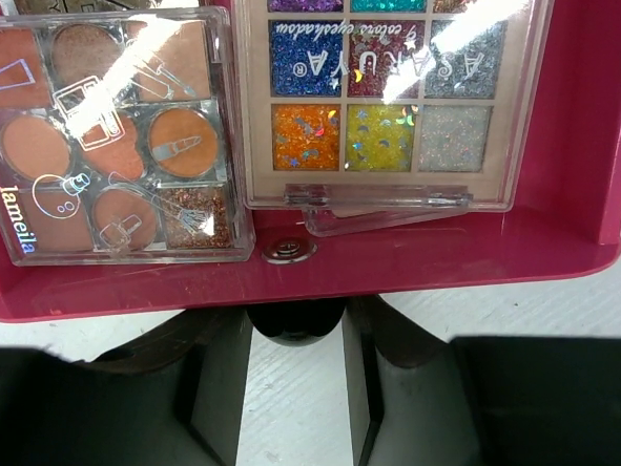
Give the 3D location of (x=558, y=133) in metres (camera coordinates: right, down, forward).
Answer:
(0.067, -0.027, 0.110)

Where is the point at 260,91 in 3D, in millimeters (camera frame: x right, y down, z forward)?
(-13, -36, 103)

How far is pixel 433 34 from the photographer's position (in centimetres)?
9.8

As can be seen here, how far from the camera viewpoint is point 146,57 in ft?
0.327

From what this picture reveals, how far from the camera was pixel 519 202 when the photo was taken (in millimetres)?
124

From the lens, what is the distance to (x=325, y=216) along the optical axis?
123 millimetres

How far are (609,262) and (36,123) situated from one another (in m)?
0.148

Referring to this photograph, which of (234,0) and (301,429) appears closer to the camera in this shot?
(234,0)

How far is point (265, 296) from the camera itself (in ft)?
0.338

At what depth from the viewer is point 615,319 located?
0.180 m

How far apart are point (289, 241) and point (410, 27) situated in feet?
0.215

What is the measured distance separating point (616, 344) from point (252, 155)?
0.092 m

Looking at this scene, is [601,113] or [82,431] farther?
[601,113]

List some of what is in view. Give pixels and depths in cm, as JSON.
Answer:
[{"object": "pink drawer", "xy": [562, 248], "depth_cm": 10.4}]

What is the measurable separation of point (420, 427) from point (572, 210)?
0.087 m

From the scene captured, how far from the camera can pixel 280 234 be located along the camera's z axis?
12.7 cm

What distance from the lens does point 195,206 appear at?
0.115m

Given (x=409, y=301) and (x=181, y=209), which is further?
(x=409, y=301)
